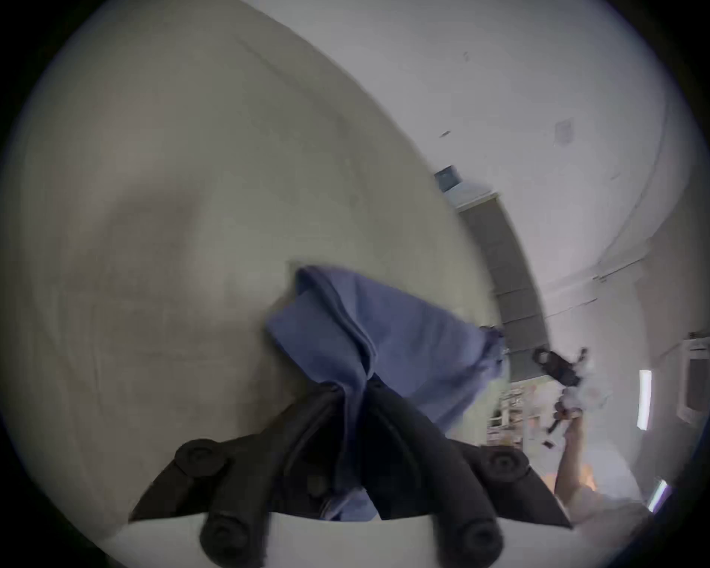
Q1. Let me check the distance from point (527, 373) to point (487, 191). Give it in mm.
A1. I'd say 1187mm.

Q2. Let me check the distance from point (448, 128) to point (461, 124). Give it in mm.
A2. I'd say 73mm.

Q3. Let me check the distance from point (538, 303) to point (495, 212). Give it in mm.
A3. I'd say 631mm.

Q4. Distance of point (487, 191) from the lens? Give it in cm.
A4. About 120cm.

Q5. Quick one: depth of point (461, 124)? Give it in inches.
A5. The camera is 30in from point (461, 124).

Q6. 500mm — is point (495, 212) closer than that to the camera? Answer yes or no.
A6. no

